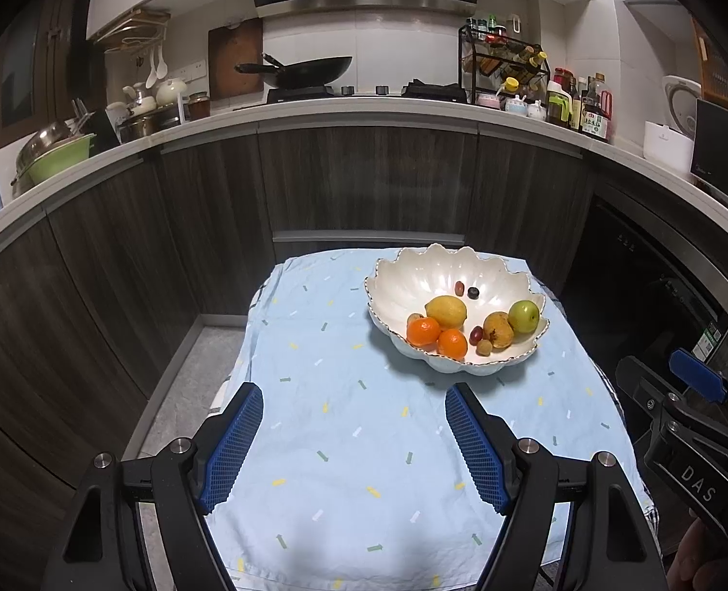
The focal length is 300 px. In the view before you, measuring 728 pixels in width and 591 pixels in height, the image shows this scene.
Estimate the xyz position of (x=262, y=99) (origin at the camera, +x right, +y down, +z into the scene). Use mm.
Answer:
(-431, -859, 1038)

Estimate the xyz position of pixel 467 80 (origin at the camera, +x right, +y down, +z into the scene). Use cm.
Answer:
(43.9, -90.9, 95.6)

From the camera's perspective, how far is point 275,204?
0.805m

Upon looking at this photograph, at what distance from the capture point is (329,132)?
2.226 feet

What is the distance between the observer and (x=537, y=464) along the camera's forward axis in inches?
2.45

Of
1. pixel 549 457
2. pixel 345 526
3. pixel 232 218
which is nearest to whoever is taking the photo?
pixel 549 457

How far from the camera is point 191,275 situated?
960 millimetres

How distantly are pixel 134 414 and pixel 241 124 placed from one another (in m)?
0.894

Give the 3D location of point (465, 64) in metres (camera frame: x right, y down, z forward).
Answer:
(0.420, -0.945, 0.890)

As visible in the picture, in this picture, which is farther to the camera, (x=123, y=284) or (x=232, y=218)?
(x=232, y=218)

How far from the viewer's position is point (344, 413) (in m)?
0.330

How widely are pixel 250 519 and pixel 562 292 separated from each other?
106.7cm

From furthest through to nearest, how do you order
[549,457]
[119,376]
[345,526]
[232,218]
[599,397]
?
[232,218] → [119,376] → [599,397] → [345,526] → [549,457]

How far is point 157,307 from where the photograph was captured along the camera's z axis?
2.628 feet

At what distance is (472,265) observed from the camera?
517mm

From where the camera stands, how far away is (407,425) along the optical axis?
0.318m

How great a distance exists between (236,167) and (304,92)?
34.0cm

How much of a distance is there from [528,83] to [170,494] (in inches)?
52.88

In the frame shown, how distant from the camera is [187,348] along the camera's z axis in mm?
984

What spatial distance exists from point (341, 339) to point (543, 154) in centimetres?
75.0

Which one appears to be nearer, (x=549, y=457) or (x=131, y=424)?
(x=549, y=457)

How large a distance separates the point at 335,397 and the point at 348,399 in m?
0.016

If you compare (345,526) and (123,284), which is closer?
(345,526)
